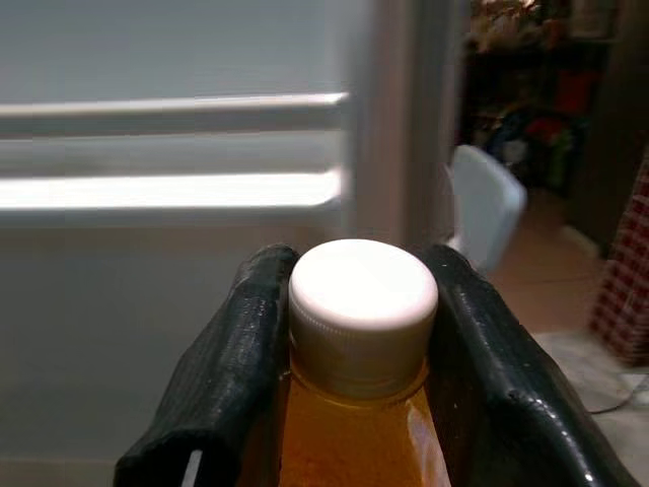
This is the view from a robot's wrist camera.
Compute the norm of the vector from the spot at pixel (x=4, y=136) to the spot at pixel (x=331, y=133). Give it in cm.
15.8 cm
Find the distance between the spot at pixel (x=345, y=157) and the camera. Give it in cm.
20.0 cm
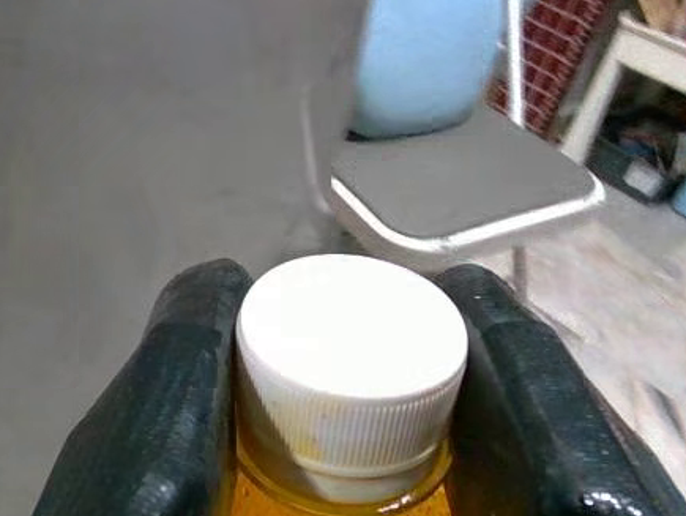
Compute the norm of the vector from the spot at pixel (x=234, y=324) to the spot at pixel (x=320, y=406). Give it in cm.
1.6 cm
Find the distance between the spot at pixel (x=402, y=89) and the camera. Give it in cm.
90.0 cm
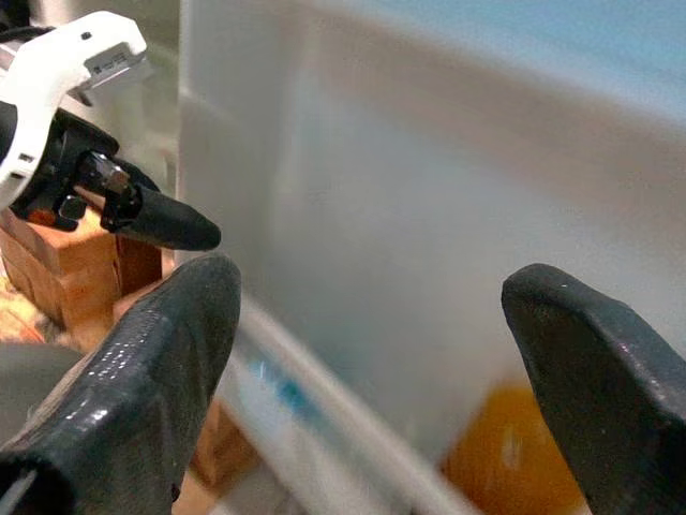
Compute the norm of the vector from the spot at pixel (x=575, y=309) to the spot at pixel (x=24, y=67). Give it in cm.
26.0 cm
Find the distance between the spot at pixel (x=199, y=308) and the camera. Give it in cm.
7.7 cm
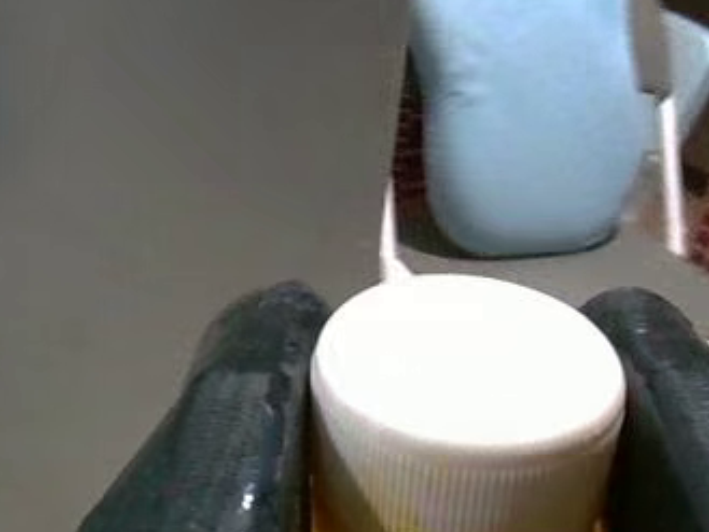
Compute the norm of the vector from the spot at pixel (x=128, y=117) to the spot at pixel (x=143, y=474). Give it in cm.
47.0 cm
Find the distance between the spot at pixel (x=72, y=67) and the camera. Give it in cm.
47.6 cm
